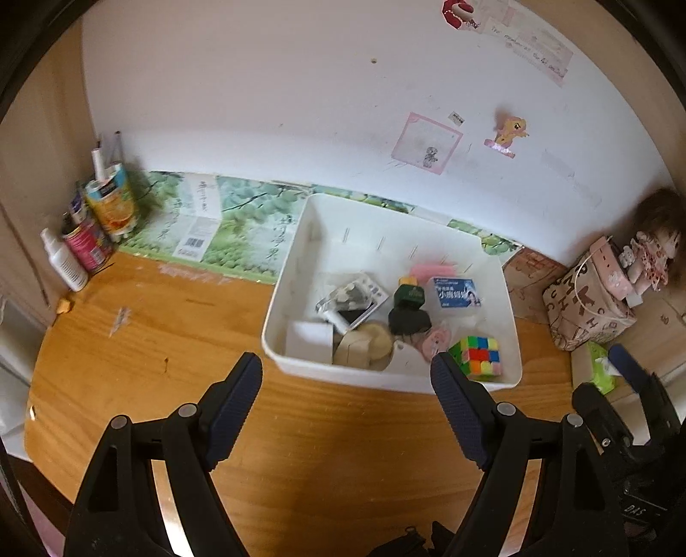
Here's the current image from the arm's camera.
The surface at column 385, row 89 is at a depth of 0.225 m.
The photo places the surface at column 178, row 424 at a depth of 0.061 m.
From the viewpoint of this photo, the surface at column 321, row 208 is 0.369 m away.
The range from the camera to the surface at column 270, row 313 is 0.246 m.
